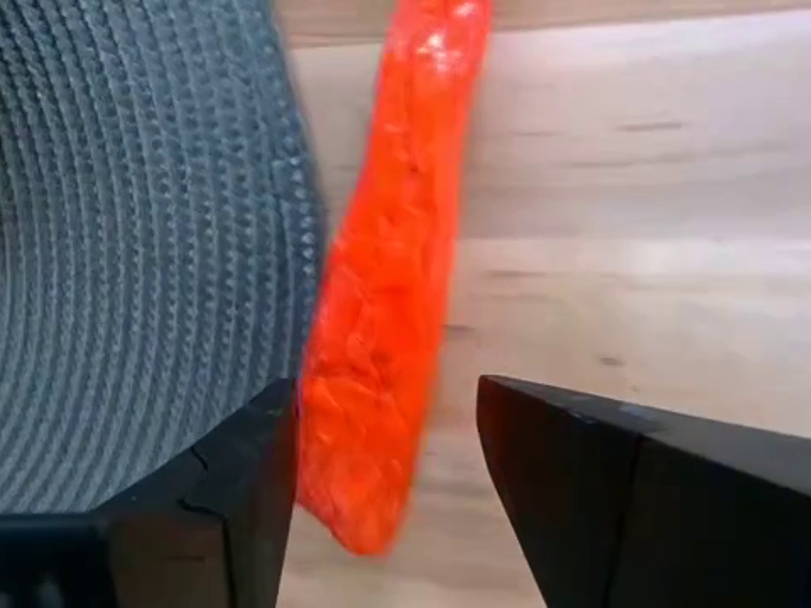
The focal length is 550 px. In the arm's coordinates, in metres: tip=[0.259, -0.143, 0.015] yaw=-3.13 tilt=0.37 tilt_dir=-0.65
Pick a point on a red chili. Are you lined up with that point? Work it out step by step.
Red chili: at (389, 304)
Where the gripper would land: (395, 396)
Error right in the image ≈ -0.003 m
Error up in the image ≈ 0.018 m
Image right, in the arm's axes = (cos(yaw), sin(yaw)) = (cos(-3.13), sin(-3.13)) = (-1.000, -0.012)
Image up, in the arm's axes = (-sin(yaw), cos(yaw)) = (0.012, -1.000)
Move = error right × image right + error up × image up = -0.003 × (-1.000, -0.012) + 0.018 × (0.012, -1.000) = (0.003, -0.018) m
New position = tip + move = (0.259, -0.143) + (0.003, -0.018) = (0.262, -0.161) m
Distance to move = √(0.003² + (-0.018)²) = 0.018 m
Lined up (within 0.02 m)? 0.018 < 0.02, so yes
